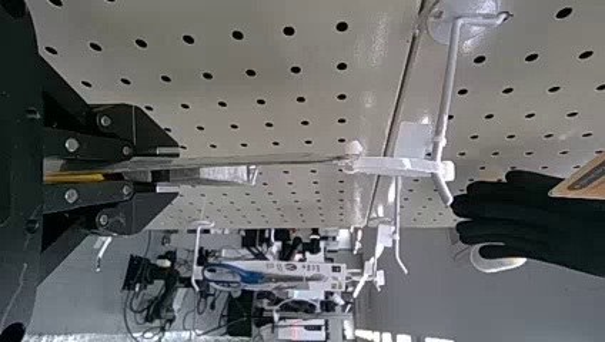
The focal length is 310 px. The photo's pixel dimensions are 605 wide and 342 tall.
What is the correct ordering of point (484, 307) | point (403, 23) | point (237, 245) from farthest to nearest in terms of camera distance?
1. point (484, 307)
2. point (237, 245)
3. point (403, 23)

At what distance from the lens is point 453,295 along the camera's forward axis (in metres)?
2.792

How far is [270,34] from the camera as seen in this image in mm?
172

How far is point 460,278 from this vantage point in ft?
9.189

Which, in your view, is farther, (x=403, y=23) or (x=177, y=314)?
(x=177, y=314)

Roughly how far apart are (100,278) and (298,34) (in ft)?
7.152

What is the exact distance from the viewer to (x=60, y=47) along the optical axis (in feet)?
0.599

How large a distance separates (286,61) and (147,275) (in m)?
2.284

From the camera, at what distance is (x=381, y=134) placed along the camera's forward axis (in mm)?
259

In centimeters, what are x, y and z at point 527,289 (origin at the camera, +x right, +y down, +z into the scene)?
(189.6, 101.8, 258.3)

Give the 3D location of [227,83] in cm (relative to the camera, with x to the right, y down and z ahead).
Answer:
(-5.0, -5.8, 20.7)

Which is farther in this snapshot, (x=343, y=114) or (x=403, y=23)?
(x=343, y=114)

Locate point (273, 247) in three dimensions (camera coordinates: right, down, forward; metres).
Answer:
(-0.219, 0.574, 2.288)

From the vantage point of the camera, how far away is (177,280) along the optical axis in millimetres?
2129

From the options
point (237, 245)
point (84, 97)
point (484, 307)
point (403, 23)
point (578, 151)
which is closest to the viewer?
point (403, 23)

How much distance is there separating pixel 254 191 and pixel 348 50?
0.768ft

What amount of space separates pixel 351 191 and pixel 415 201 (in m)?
0.091

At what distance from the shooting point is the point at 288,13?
0.160 m

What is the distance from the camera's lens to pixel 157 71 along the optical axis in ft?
0.651

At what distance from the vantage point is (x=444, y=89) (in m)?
0.136

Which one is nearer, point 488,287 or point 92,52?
point 92,52

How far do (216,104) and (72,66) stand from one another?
0.300 feet

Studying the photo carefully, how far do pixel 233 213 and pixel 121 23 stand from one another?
0.316m
